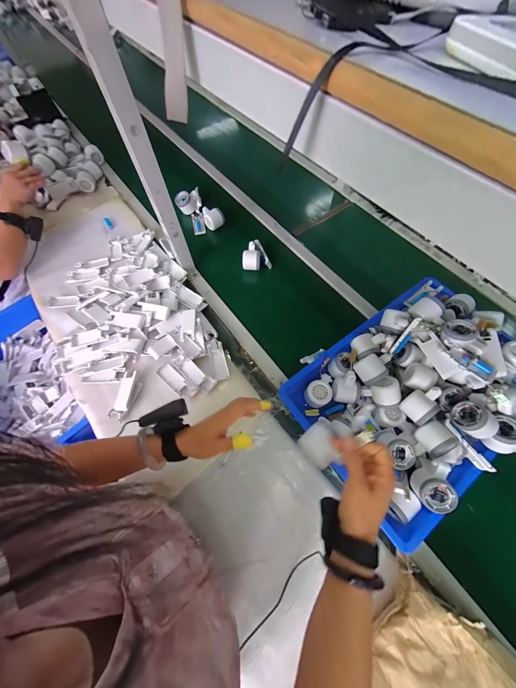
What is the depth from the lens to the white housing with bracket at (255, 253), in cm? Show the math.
Edges: (257, 239), (257, 271)
True size parallel to the image plane ≈ 10.3 cm
Size in pixels = 271 - 239 = 32 px
Focal length ≈ 240 px
Distance = focal length · true size / size in pixels = 240 · 10.3 / 32 = 77.2 cm
